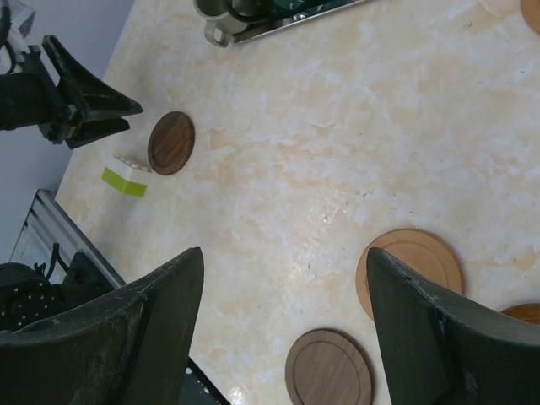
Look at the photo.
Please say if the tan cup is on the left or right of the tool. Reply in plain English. From what I can see, left.
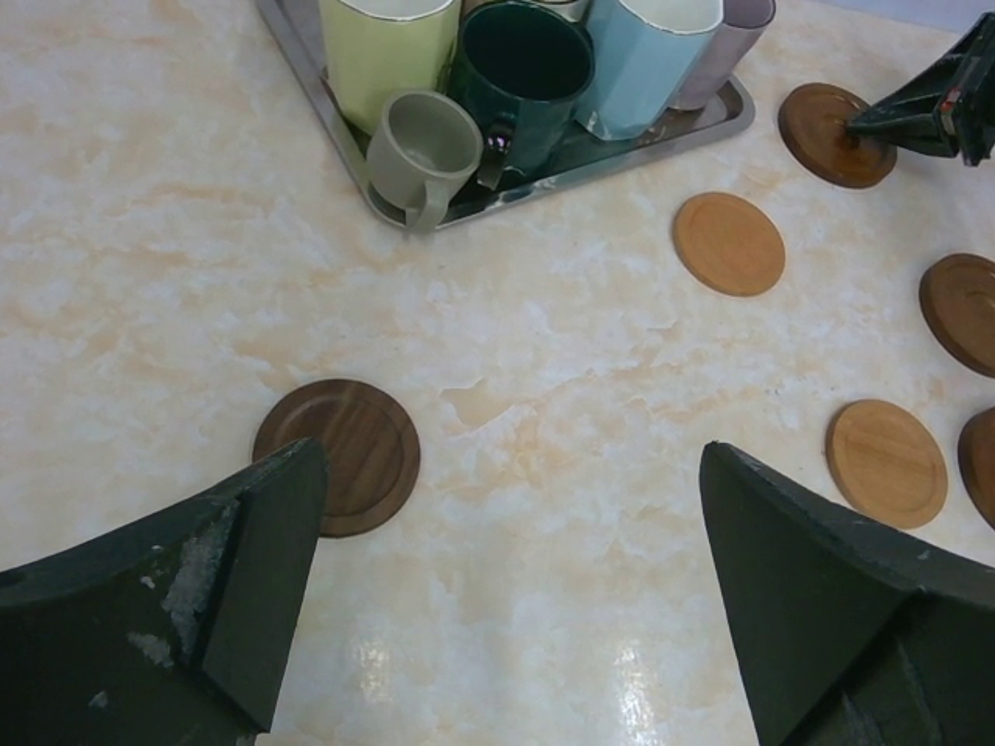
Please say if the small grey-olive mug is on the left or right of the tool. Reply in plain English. From what I can see, left.
